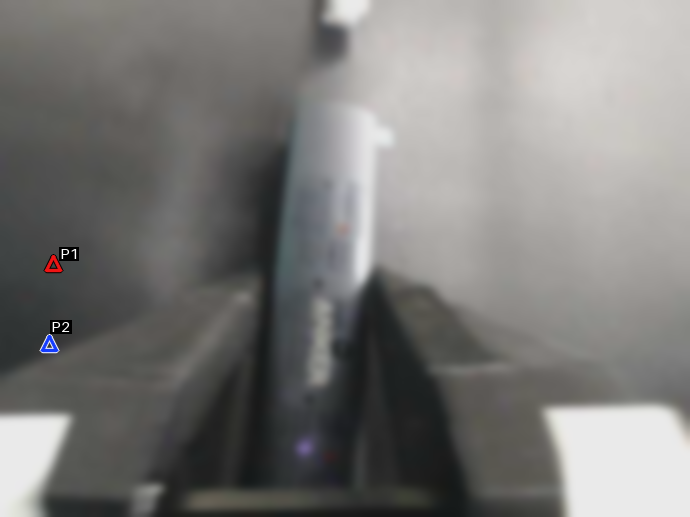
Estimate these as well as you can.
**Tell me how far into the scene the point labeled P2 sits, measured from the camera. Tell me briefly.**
It's about 136 millimetres away.

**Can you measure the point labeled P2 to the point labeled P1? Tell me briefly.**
Somewhere around 16 millimetres.

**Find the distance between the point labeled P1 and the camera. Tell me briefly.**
Depth: 138 millimetres.

